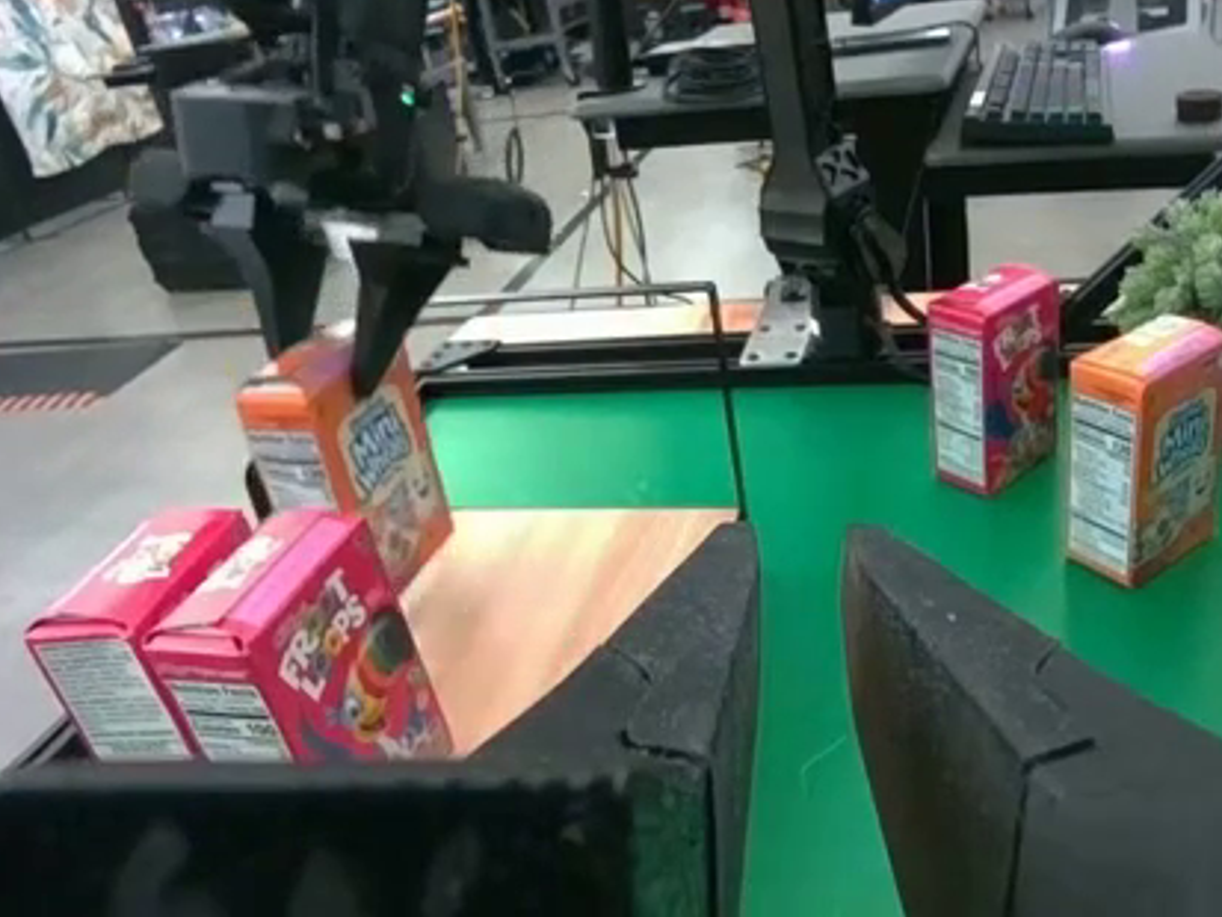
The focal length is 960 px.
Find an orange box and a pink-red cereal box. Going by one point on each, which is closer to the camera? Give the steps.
Orange box: at (1155, 377), depth ≈ 45.0 cm
Pink-red cereal box: at (995, 315), depth ≈ 54.4 cm
Comparison: 45.0 < 54.4
Closer to the camera: orange box
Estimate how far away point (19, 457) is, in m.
2.965
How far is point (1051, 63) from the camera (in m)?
1.277
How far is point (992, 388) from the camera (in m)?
0.559
